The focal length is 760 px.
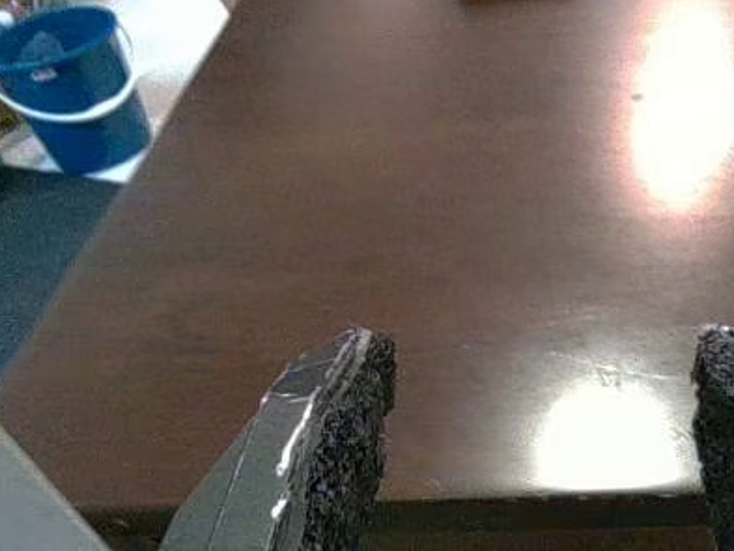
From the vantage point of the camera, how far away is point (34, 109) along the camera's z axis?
5.021 feet

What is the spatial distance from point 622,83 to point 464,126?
7.4 cm

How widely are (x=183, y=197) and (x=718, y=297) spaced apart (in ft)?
0.663

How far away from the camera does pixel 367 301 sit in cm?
24.2

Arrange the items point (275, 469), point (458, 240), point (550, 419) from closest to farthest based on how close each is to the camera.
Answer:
1. point (275, 469)
2. point (550, 419)
3. point (458, 240)

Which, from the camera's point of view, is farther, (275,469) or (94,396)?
(94,396)

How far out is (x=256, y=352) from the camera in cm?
23.5

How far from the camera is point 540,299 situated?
0.229m

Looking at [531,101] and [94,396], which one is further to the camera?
[531,101]

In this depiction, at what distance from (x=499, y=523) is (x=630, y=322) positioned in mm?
71

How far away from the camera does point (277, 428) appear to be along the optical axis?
0.278 feet

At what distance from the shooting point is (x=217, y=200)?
300 mm

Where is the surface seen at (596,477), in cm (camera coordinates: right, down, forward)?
(5.6, 5.0, 18.1)

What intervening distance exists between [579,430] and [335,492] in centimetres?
12.4

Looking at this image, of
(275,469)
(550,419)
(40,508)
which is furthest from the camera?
(550,419)

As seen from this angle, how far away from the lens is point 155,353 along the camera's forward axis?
0.243m

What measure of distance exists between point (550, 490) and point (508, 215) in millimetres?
109

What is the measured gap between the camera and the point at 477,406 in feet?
0.671

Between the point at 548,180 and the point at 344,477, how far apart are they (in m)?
0.206

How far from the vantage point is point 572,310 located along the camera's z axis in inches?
8.79

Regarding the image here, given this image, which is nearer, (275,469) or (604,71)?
(275,469)

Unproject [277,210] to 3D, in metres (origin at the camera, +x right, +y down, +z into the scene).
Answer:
(-0.034, -0.024, 0.288)

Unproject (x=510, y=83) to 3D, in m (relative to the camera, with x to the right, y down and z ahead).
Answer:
(0.063, -0.085, 0.329)
